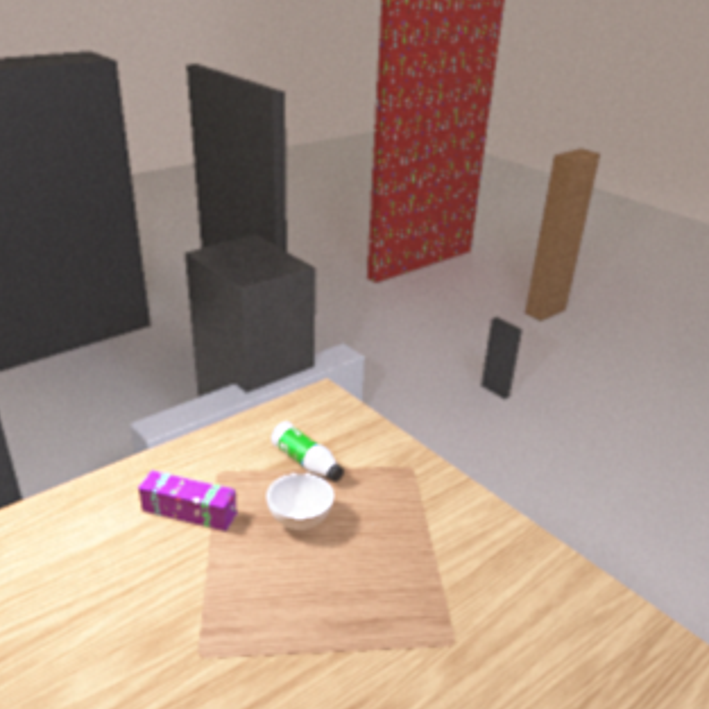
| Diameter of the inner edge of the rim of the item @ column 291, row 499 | 9.4 cm |
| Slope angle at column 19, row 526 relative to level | 0° |
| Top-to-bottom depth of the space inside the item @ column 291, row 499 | 4.8 cm |
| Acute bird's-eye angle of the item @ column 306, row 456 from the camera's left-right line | 46° |
